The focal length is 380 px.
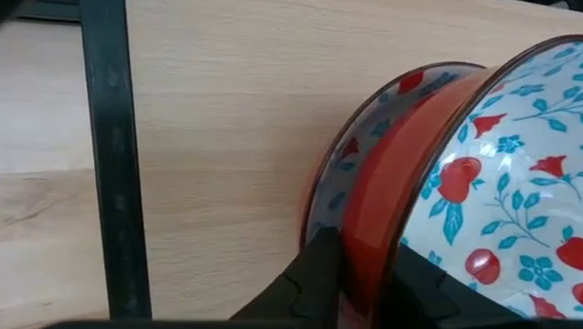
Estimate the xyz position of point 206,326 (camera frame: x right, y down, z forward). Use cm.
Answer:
(-0.8, 1.5, 3.6)

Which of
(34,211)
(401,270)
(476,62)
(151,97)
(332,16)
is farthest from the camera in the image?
(34,211)

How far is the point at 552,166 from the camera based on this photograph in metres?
0.14

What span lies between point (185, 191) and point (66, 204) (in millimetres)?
161

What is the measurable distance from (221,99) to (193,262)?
0.204 ft

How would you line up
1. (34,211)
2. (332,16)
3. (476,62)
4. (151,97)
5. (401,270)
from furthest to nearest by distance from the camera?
(34,211), (476,62), (332,16), (151,97), (401,270)

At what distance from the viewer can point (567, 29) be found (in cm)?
20.9

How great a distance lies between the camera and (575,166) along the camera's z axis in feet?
0.46

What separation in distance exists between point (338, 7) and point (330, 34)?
0.01 metres

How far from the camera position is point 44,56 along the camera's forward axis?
0.811 ft

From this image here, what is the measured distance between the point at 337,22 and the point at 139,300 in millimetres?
126

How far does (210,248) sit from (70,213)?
6.38 inches

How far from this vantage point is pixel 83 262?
263 mm

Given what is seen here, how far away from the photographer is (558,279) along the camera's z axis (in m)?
0.14

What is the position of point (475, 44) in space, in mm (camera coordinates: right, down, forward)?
(93, -60, 185)

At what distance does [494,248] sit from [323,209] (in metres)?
0.09

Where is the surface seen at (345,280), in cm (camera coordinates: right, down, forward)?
(1.3, 2.7, 8.6)

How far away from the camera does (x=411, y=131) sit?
88 millimetres

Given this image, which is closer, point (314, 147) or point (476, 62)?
point (314, 147)

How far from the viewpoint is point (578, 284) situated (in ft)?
0.46

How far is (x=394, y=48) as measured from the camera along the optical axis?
0.17 m
